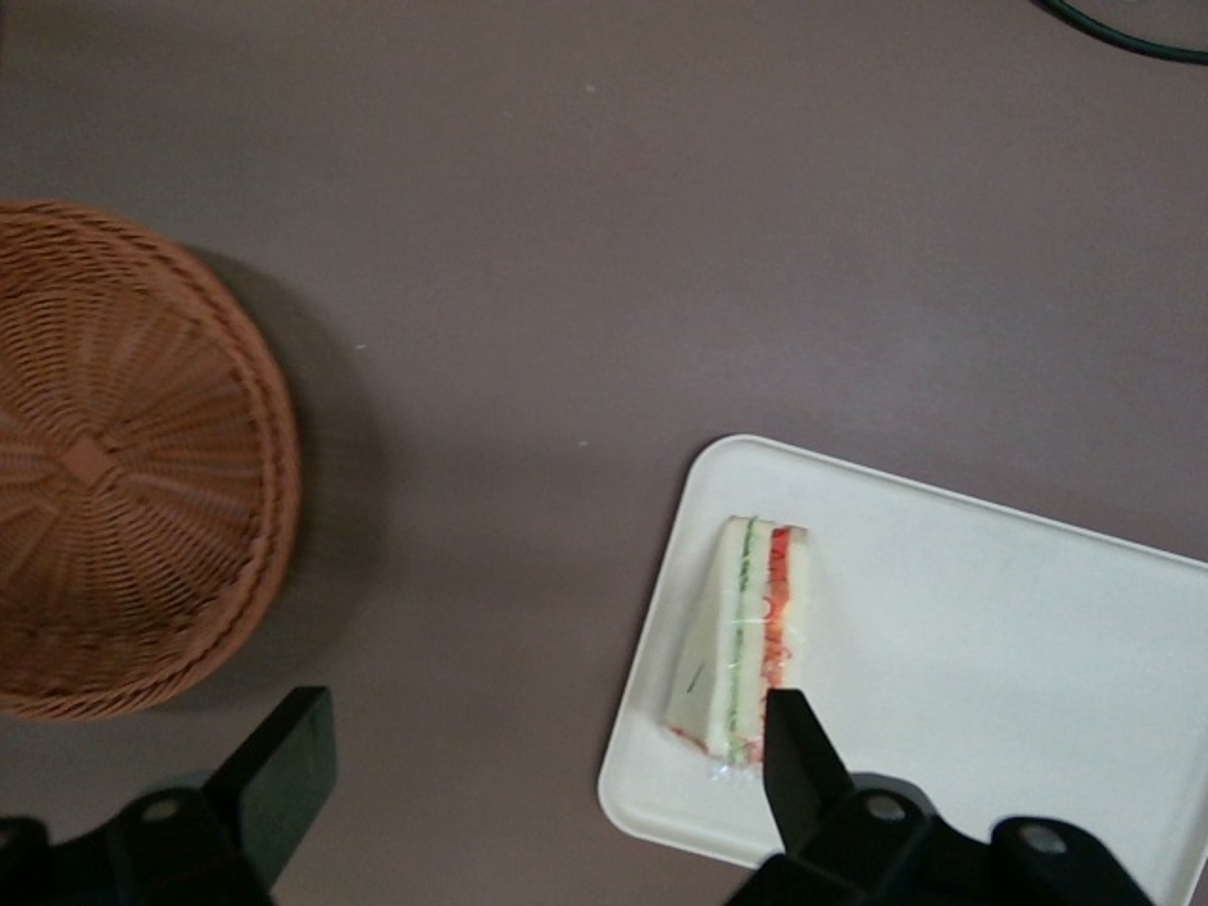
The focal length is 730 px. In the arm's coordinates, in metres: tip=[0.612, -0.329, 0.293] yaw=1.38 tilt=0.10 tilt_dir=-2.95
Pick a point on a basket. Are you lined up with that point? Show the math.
Basket: at (153, 482)
Going straight down, the gripper lands at: (605, 513)
Gap right in the picture ≈ -0.274 m
Gap up in the picture ≈ 0.023 m
Picture right, in the arm's axes = (cos(yaw), sin(yaw)) = (cos(1.38), sin(1.38)) = (0.190, 0.982)
Picture up, in the arm's axes = (-sin(yaw), cos(yaw)) = (-0.982, 0.190)
Move = gap right × picture right + gap up × picture up = -0.274 × (0.190, 0.982) + 0.023 × (-0.982, 0.190) = (-0.075, -0.265) m
Target = tip + move = (0.612, -0.329) + (-0.075, -0.265) = (0.537, -0.594) m
Distance to move = √((-0.075)² + (-0.265)²) = 0.275 m
Lined up (within 0.02 m)? 0.275 ≥ 0.02, so no
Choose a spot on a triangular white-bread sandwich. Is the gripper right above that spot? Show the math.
Triangular white-bread sandwich: at (740, 650)
Going straight down, the gripper lands at: (605, 513)
Gap right in the picture ≈ 0.074 m
Gap up in the picture ≈ -0.065 m
Picture right, in the arm's axes = (cos(yaw), sin(yaw)) = (cos(1.38), sin(1.38)) = (0.190, 0.982)
Picture up, in the arm's axes = (-sin(yaw), cos(yaw)) = (-0.982, 0.190)
Move = gap right × picture right + gap up × picture up = 0.074 × (0.190, 0.982) + (-0.065) × (-0.982, 0.190) = (0.078, 0.060) m
Target = tip + move = (0.612, -0.329) + (0.078, 0.060) = (0.690, -0.269) m
Distance to move = √(0.078² + 0.060²) = 0.098 m
Lined up (within 0.02 m)? 0.098 ≥ 0.02, so no
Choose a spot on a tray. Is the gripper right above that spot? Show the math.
Tray: at (1005, 659)
Going straight down, the gripper lands at: (605, 513)
Gap right in the picture ≈ 0.247 m
Gap up in the picture ≈ -0.095 m
Picture right, in the arm's axes = (cos(yaw), sin(yaw)) = (cos(1.38), sin(1.38)) = (0.190, 0.982)
Picture up, in the arm's axes = (-sin(yaw), cos(yaw)) = (-0.982, 0.190)
Move = gap right × picture right + gap up × picture up = 0.247 × (0.190, 0.982) + (-0.095) × (-0.982, 0.190) = (0.140, 0.225) m
Target = tip + move = (0.612, -0.329) + (0.140, 0.225) = (0.752, -0.104) m
Distance to move = √(0.140² + 0.225²) = 0.265 m
Lined up (within 0.02 m)? 0.265 ≥ 0.02, so no
